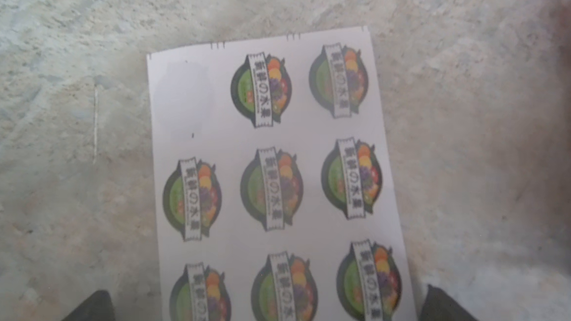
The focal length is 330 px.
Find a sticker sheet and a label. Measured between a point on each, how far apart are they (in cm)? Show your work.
Sticker sheet: at (288, 306), depth ≈ 9.1 cm
Label: at (374, 318), depth ≈ 9.0 cm
Offset across the image ≈ 2.3 cm
Depth offset = 9.1 − 9.0 = 0.1 cm
Distance = √(offset across the image² + depth offset²) = √(2.3² + 0.1²) = 2.3 cm
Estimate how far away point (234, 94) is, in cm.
10.2
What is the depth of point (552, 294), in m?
0.09
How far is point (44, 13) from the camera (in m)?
0.11
